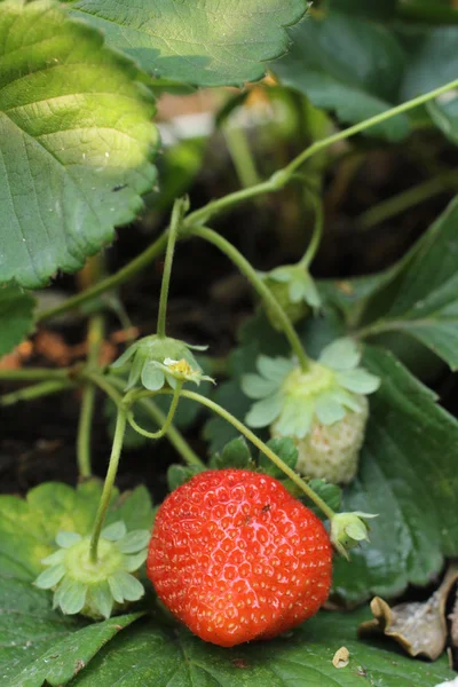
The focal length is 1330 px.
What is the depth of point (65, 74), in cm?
21.4
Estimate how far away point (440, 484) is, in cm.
25.7
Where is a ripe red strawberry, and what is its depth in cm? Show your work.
Position in the image: (238, 557)
Edge pixels: (156, 520), (328, 593)
Size in the image = sqrt((328 - 156)^2 + (593 - 520)^2) = 187 px
True size: about 3.0 cm
Distance = focal length * true size / size in the image = 1330 * 3.0 / 187 = 21.3 cm
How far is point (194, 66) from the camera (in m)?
0.22
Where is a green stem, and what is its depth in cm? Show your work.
Position in the image: (258, 444)
Edge pixels: (139, 392), (333, 511)
Size in the image = sqrt((333 - 139)^2 + (511 - 392)^2) = 228 px
True size: about 3.8 cm
Distance = focal length * true size / size in the image = 1330 * 3.8 / 228 = 22.2 cm
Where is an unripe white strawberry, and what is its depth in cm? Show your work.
Position in the image: (315, 408)
Edge pixels: (278, 357), (356, 471)
Size in the image = sqrt((356 - 278)^2 + (471 - 357)^2) = 138 px
True size: about 2.6 cm
Distance = focal length * true size / size in the image = 1330 * 2.6 / 138 = 25.1 cm
